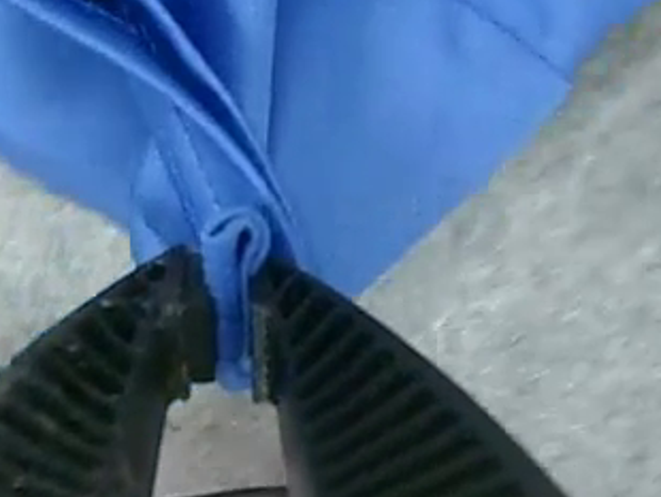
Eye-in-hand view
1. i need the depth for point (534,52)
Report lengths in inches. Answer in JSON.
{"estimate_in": 7}
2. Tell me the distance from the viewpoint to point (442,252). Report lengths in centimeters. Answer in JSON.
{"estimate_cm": 23}
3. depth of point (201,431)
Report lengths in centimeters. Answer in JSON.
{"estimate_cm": 25}
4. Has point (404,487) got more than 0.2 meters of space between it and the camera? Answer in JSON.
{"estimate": false}
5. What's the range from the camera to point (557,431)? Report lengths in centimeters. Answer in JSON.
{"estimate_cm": 26}
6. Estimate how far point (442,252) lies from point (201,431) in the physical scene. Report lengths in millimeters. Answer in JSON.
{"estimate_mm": 77}
